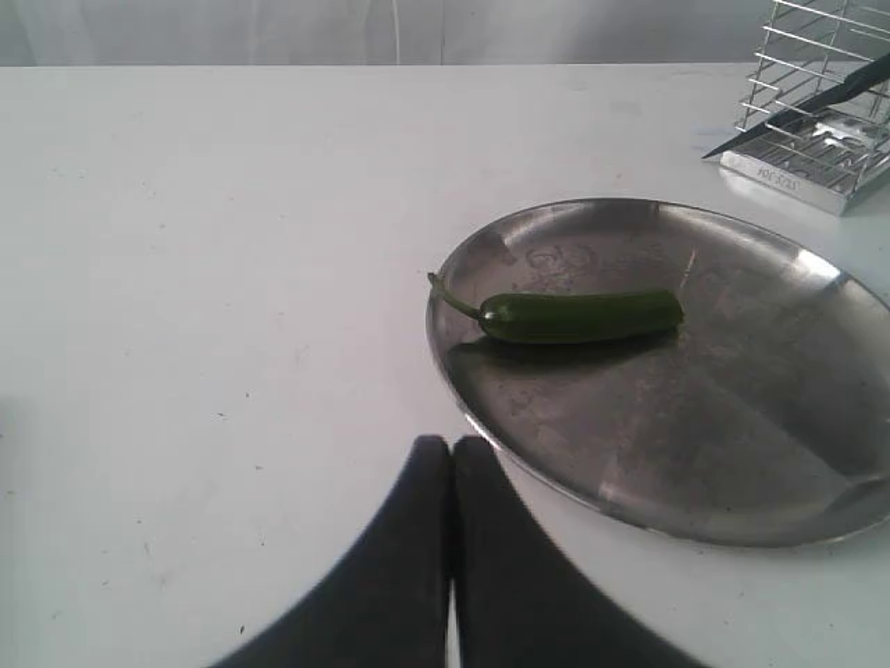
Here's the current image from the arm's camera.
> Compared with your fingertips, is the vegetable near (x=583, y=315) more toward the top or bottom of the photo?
top
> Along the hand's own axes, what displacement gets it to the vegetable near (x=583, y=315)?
right by 7.2 cm, then down by 5.9 cm, then forward by 23.2 cm
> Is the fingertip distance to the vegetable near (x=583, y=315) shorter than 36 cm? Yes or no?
yes
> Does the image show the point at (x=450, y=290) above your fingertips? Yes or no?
yes
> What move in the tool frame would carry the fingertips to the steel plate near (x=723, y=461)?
right by 12.5 cm, then down by 10.4 cm, then forward by 16.6 cm
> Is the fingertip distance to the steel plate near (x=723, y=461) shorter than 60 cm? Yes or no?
yes
